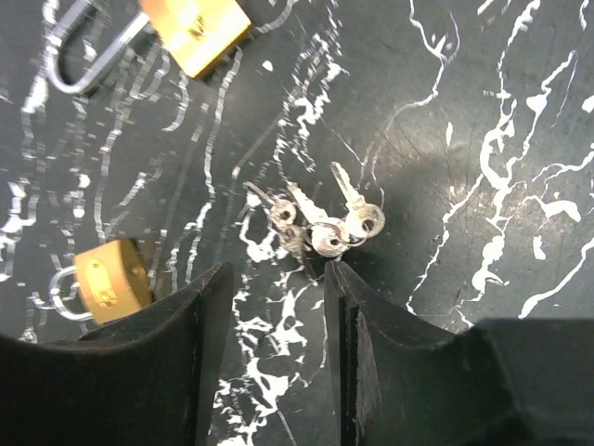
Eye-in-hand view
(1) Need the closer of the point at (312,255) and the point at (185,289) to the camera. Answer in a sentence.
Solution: When the point at (312,255) and the point at (185,289) are compared by distance to the camera, the closer is the point at (185,289).
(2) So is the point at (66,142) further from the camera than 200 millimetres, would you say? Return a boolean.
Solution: true
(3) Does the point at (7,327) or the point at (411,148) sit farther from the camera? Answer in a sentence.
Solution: Looking at the point at (7,327) and the point at (411,148), the one further back is the point at (7,327).
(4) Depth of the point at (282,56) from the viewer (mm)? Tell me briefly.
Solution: The depth of the point at (282,56) is 197 millimetres.
